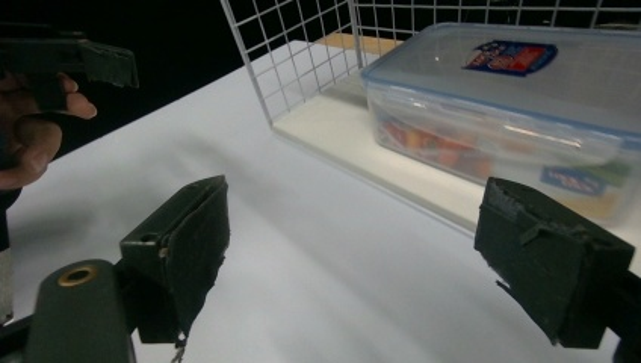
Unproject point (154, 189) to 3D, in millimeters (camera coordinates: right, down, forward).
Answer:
(-174, 9, 346)

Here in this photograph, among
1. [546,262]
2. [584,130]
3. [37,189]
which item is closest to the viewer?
[546,262]

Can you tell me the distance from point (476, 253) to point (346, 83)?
0.869ft

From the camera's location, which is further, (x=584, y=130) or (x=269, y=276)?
(x=269, y=276)

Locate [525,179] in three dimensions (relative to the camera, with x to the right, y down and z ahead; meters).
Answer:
(0.128, -0.001, 0.204)

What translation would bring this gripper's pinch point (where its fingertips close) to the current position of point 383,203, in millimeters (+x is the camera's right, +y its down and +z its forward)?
(42, 11, 152)

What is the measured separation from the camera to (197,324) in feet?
0.712

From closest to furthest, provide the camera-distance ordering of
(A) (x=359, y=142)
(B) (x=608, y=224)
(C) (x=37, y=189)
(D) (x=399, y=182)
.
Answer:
1. (B) (x=608, y=224)
2. (D) (x=399, y=182)
3. (A) (x=359, y=142)
4. (C) (x=37, y=189)

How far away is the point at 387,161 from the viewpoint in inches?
11.03

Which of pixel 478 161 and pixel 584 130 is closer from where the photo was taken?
pixel 584 130

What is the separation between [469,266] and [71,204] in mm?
399

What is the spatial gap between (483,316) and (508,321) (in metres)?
0.013

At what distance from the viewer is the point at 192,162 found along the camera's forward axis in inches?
14.63

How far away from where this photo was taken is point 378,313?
197 mm

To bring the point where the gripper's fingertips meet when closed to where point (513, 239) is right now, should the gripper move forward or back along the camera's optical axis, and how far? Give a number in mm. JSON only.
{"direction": "back", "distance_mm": 34}

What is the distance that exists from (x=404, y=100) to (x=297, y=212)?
12.3cm

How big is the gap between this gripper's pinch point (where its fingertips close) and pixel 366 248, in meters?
0.132

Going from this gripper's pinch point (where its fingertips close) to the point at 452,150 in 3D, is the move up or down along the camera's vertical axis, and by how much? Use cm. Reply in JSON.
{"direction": "up", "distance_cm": 2.8}

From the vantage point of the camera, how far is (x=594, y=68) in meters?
0.191

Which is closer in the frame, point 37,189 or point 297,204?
point 297,204

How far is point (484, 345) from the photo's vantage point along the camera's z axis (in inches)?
6.78

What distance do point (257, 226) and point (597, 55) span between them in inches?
10.27

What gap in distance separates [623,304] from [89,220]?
1.295 ft

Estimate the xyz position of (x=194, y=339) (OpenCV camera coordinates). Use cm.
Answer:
(-8.1, 10.2, 20.9)

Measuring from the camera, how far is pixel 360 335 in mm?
190

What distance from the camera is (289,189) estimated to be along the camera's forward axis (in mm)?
301

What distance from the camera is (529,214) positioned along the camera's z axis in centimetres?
7.4
